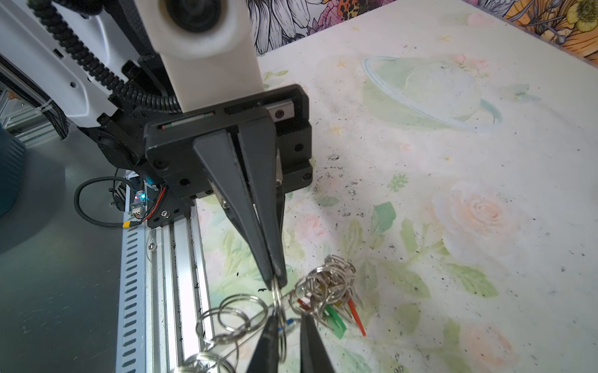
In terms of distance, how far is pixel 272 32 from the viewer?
23.93 inches

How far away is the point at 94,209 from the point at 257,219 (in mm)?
458

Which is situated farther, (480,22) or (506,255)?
(480,22)

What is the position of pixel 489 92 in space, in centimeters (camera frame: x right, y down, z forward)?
(32.9, -15.1, 41.3)

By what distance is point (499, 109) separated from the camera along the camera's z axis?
0.39 m

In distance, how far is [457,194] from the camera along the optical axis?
0.32 metres

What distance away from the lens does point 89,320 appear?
29.1 cm

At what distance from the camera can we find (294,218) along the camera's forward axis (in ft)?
1.09

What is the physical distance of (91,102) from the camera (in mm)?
247

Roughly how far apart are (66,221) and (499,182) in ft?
2.33

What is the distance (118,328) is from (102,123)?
25.2 centimetres

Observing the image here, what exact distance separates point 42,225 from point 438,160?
0.70 metres

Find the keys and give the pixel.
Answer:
[328,299]

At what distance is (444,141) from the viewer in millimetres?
372

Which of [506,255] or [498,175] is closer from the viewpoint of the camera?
[506,255]

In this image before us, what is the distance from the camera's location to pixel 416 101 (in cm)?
42.6

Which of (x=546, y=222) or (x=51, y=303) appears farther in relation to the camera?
(x=51, y=303)

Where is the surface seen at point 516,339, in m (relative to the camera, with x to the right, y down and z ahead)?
(0.224, 0.148, 0.233)
